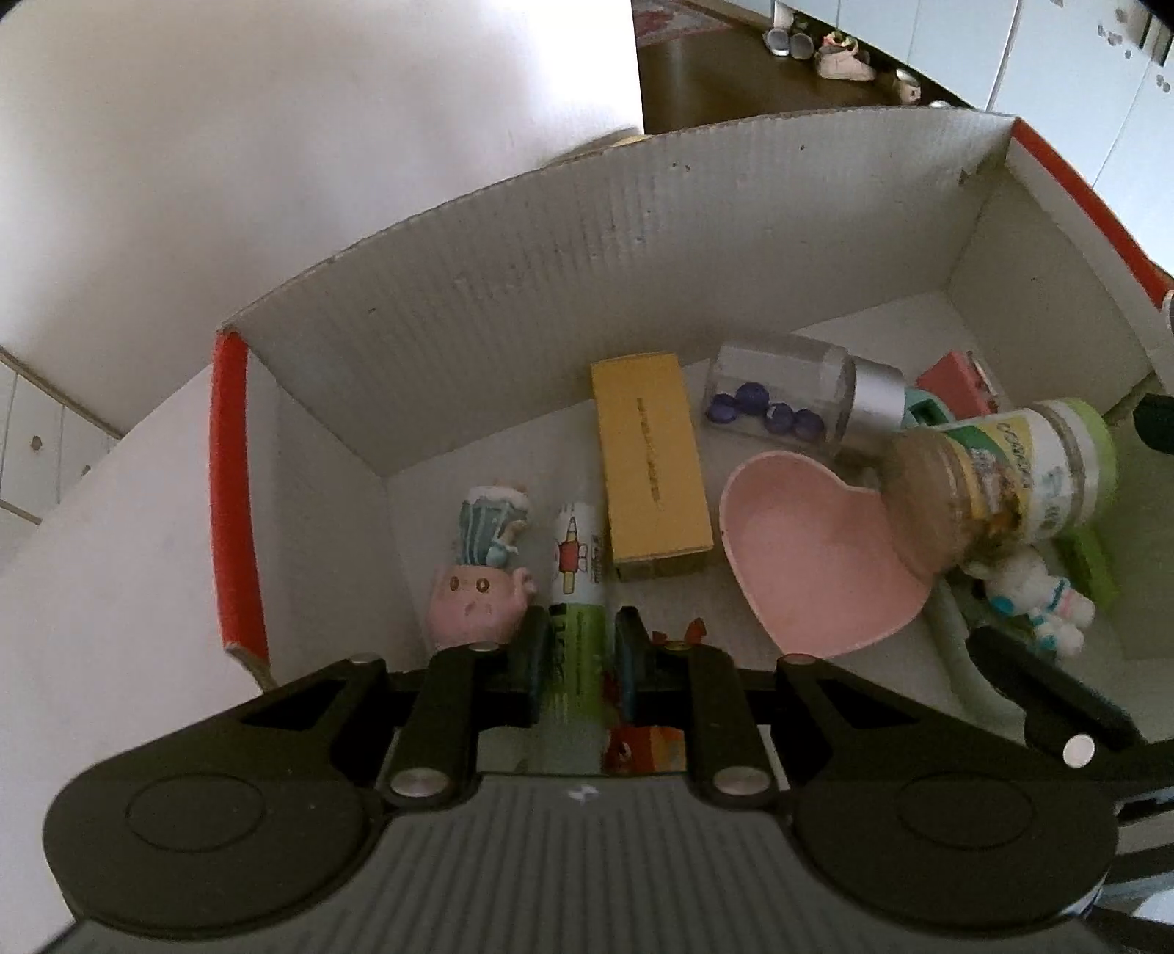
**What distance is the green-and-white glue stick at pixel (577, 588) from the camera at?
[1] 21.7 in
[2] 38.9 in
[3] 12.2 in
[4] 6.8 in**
4

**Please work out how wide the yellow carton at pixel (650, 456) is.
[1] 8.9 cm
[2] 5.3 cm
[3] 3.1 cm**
3

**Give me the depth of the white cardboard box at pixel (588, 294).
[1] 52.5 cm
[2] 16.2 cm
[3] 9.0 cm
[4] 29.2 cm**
2

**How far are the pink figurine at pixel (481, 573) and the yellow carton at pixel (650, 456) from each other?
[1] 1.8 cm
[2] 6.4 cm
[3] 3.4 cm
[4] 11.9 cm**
2

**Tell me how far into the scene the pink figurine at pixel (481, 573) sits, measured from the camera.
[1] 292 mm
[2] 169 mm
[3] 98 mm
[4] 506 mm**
2

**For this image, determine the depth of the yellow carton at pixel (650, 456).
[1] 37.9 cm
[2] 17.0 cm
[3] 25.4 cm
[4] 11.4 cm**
2

